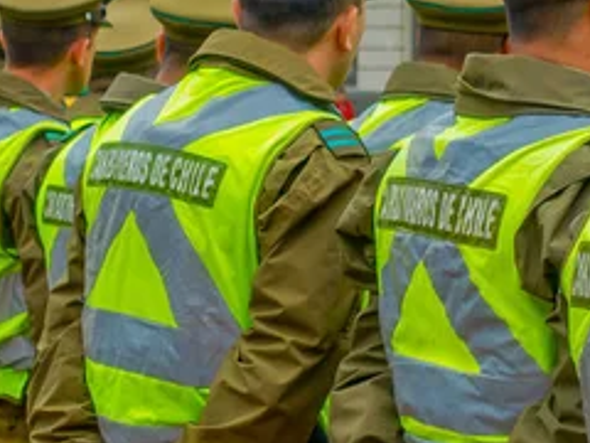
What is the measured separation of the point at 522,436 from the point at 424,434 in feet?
1.13

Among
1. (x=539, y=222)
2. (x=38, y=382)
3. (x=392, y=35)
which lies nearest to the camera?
(x=539, y=222)

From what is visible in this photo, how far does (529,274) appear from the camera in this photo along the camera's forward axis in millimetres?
3644

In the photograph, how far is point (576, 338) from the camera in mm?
3447

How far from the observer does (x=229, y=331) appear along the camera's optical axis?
14.8 ft

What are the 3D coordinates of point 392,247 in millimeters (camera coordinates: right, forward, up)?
(164, 4002, -44)

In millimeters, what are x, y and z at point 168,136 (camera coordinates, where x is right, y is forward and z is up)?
(-248, 4624, 166)

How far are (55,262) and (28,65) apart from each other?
109 centimetres

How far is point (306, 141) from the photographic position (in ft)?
14.6

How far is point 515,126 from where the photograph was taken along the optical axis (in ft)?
12.5

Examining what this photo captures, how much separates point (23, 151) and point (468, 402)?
8.41 feet

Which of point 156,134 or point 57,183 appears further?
point 57,183

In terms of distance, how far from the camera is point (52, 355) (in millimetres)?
5028

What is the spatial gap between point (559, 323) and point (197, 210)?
106 cm

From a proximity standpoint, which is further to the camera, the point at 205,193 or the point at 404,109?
the point at 404,109

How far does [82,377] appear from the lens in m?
4.92

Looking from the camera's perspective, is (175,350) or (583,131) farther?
(175,350)

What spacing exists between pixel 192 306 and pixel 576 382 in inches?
46.0

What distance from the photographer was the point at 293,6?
15.2ft

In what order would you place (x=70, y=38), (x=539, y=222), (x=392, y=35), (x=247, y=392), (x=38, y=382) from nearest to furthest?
1. (x=539, y=222)
2. (x=247, y=392)
3. (x=38, y=382)
4. (x=70, y=38)
5. (x=392, y=35)

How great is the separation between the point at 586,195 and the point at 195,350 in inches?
45.5

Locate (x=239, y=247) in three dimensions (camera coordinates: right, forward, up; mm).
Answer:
(-105, 4473, -49)

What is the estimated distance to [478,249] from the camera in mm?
3746
